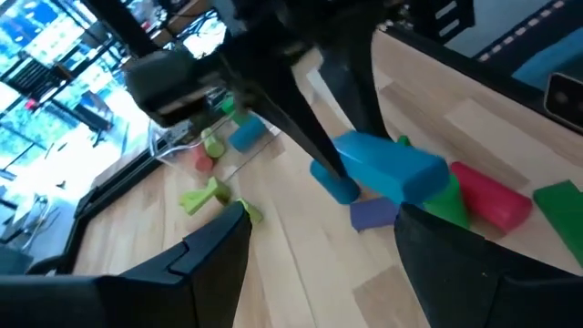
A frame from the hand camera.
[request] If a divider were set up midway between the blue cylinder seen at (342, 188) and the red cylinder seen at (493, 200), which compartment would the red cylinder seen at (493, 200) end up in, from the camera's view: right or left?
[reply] right
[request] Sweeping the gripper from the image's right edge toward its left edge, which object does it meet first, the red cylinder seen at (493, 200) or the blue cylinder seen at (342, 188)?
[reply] the red cylinder
